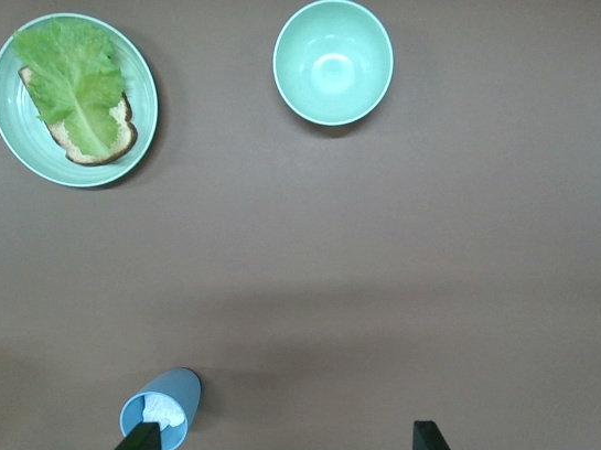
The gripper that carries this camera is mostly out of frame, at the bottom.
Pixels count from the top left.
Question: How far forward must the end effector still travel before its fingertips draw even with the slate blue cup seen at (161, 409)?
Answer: The slate blue cup seen at (161, 409) is 36 centimeters ahead.

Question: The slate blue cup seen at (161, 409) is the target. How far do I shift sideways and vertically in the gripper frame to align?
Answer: The alignment correction needed for the slate blue cup seen at (161, 409) in the gripper's own frame is 19 centimeters to the left and 15 centimeters down.

